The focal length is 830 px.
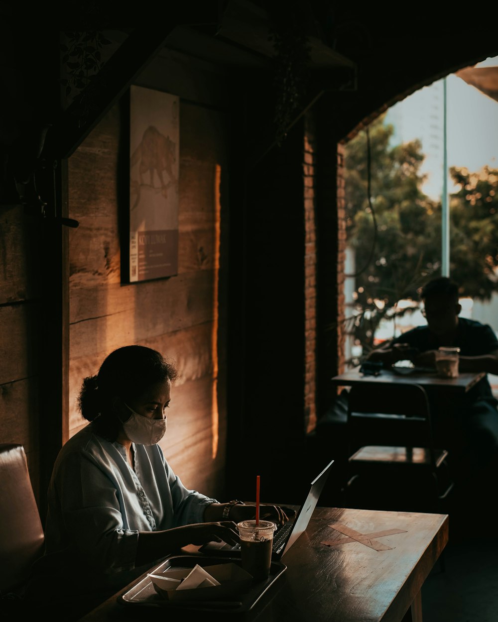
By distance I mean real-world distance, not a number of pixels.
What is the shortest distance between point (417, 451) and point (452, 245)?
360 centimetres

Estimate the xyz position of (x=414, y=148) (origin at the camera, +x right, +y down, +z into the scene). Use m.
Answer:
(1.77, -1.73, 8.82)

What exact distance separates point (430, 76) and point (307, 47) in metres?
1.33

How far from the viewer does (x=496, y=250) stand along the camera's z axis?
7270 millimetres

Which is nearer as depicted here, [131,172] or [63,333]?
[63,333]

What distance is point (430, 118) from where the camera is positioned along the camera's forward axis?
6.67 meters

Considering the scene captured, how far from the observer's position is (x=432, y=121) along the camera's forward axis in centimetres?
657

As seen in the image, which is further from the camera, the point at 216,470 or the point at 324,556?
the point at 216,470

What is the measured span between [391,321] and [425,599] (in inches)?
88.3

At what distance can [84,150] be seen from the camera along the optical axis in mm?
3154

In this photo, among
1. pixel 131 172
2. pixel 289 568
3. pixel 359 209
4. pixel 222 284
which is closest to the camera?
pixel 289 568

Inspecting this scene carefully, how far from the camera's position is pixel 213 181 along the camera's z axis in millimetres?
4402

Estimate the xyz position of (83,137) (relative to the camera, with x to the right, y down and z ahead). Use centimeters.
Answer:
(-55, -58, 277)

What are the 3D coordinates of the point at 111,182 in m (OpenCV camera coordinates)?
(-0.56, -0.52, 3.37)

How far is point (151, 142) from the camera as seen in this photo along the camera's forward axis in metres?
3.62

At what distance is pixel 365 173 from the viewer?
32.7 ft

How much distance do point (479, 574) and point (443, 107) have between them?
3376 mm

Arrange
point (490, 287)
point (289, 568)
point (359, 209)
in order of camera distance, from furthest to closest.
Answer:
point (359, 209)
point (490, 287)
point (289, 568)

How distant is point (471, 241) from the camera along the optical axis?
739 cm

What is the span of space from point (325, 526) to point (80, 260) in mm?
1434

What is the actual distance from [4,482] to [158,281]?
166cm

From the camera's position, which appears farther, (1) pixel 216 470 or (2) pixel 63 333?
(1) pixel 216 470

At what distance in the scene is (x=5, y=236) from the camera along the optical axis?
8.71 ft
